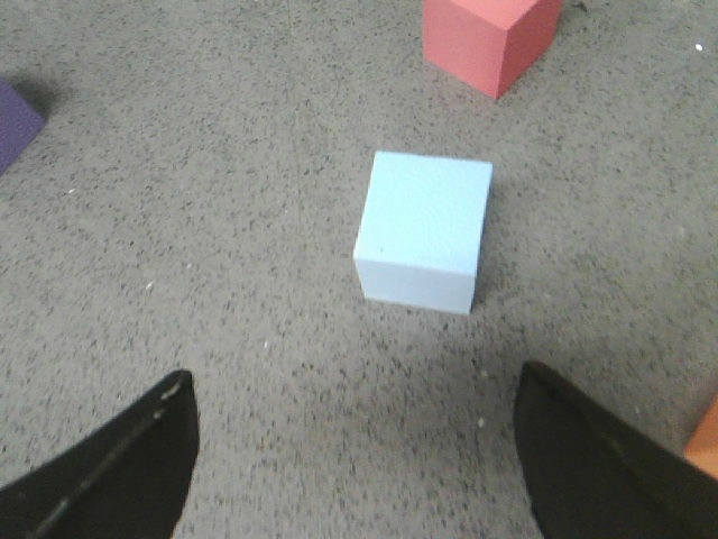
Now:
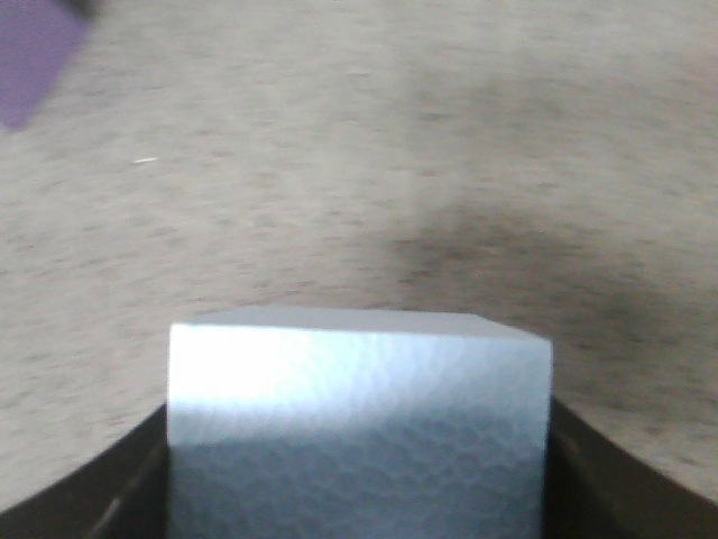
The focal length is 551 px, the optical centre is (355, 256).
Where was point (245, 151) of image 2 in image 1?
[132, 177]
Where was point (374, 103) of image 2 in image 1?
[212, 141]
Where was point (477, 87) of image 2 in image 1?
[273, 124]
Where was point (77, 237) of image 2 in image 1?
[20, 244]
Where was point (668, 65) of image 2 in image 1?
[380, 99]
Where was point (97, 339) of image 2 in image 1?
[28, 305]
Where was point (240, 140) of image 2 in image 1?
[129, 172]
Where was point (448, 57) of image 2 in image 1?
[255, 111]
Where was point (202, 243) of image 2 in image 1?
[102, 234]
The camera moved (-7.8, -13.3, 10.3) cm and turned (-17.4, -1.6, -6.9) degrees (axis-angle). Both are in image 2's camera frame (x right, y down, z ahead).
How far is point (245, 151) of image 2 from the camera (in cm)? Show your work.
Same point in image 1: (132, 177)
Lens distortion: small
Without the rotation = (132, 177) rotated by (17.4, 1.6, 6.9) degrees = (150, -34)
Disparity in y = -34 - 151 = -185 px
Pixels from centre = -34 - 256 = -290 px
Depth = (focal length × move down - pixels from centre × move ahead) / disparity = (551 × (-13.3) - (-290) × 10.3) / (-185) = (-7328.3 - (-2987)) / (-185) = -4341.3 / (-185) = 23.5 cm
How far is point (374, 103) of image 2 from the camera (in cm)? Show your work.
Same point in image 1: (212, 141)
Lens distortion: small
Without the rotation = (212, 141) rotated by (17.4, 1.6, 6.9) degrees = (239, -68)
Disparity in y = -68 - 103 = -171 px
Pixels from centre = -68 - 256 = -324 px
Depth = (focal length × move down - pixels from centre × move ahead) / disparity = (551 × (-13.3) - (-324) × 10.3) / (-171) = (-7328.3 - (-3337.2)) / (-171) = -3991.1 / (-171) = 23.3 cm
